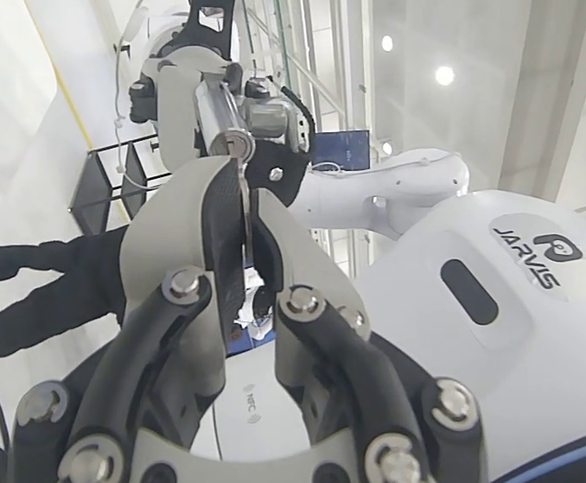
Prompt: How far is the lock at x=222, y=124 from where the picture was taken?
Response: around 6.0 inches

Prompt: Can you tell how far the point at x=570, y=26 is from the camera?
Response: around 164.6 inches

Prompt: What distance separates the point at x=114, y=435 from the camera?
Response: around 2.6 inches

Prompt: What's the depth of the point at x=146, y=448 in this frame?
Response: around 2.6 inches

